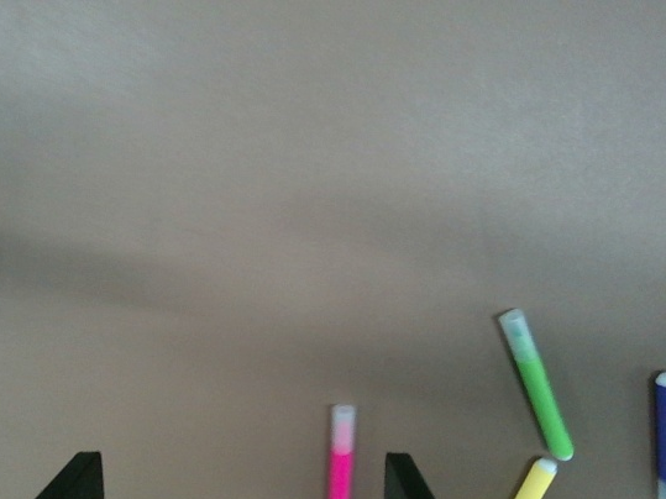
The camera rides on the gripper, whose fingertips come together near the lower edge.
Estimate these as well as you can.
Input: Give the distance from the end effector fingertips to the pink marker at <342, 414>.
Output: approximately 19.9 cm
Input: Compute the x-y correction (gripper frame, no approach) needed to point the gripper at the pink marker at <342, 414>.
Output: right 6.1 cm / down 3.7 cm
